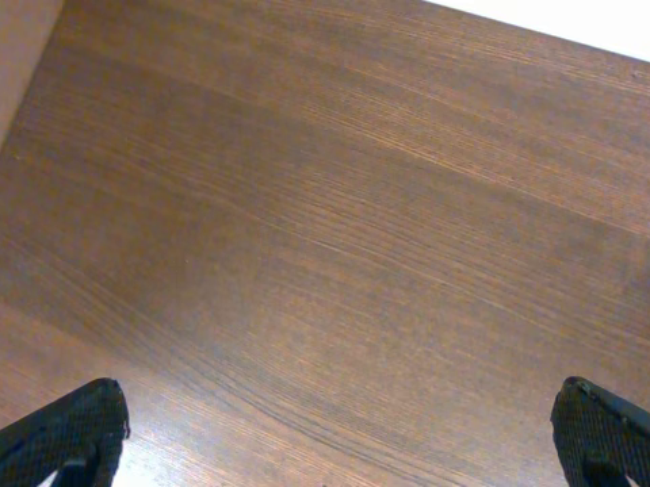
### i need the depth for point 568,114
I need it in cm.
about 38 cm

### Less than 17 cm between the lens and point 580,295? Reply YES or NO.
NO

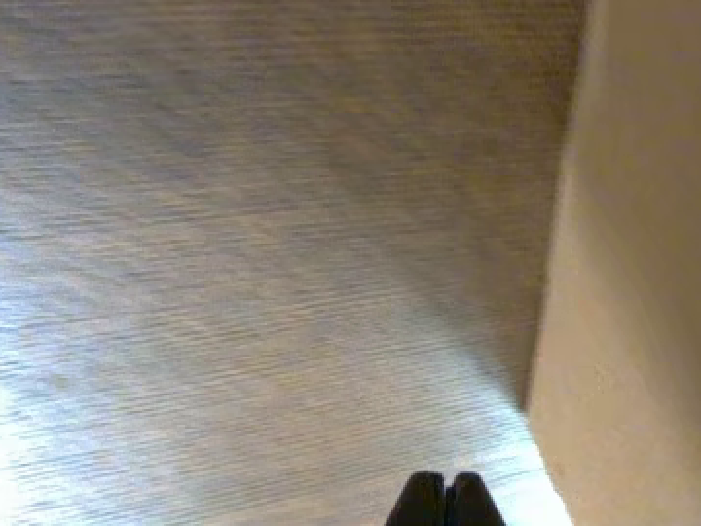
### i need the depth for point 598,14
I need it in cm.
about 10 cm

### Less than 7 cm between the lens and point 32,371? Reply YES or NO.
NO

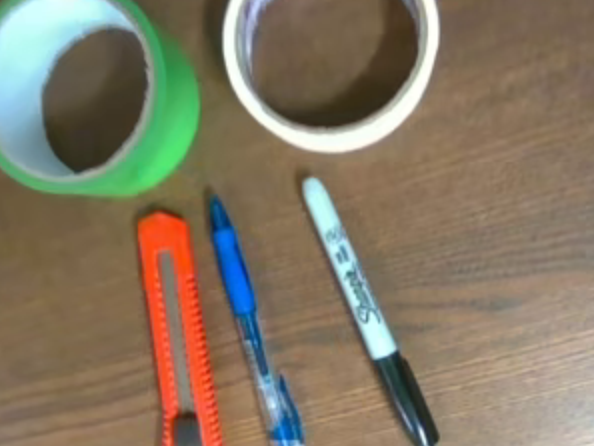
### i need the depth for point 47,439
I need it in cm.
about 32 cm

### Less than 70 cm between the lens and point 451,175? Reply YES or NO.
YES

